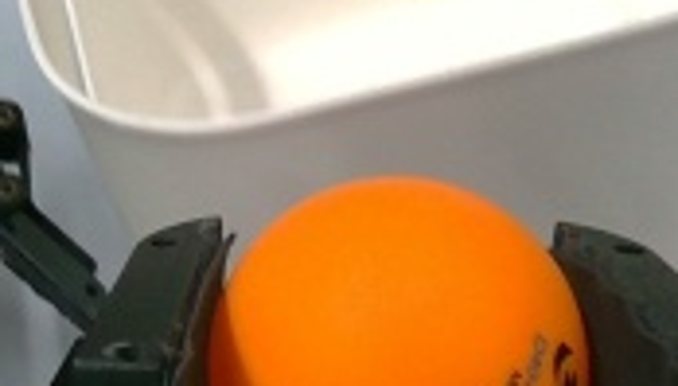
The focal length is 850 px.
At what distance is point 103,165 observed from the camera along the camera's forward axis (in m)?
0.161

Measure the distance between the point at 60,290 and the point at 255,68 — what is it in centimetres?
16.4

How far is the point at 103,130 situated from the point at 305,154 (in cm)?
3.6

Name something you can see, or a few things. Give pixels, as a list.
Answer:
- orange ball (395, 364)

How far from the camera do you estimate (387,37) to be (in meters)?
0.358

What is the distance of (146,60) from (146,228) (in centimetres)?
15.5

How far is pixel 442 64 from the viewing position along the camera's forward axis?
13.76 inches

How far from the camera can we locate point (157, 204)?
0.529ft

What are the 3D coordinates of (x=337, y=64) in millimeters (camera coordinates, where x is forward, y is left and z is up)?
(351, 1, 53)

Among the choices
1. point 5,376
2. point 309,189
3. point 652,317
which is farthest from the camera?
point 5,376

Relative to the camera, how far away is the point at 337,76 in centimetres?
34.8

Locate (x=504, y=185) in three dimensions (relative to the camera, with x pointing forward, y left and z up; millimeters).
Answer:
(181, -35, 2)

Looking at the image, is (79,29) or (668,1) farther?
(668,1)

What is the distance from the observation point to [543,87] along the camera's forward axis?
156mm

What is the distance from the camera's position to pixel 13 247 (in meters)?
0.210

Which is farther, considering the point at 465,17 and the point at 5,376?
the point at 465,17

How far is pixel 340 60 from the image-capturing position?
0.352m
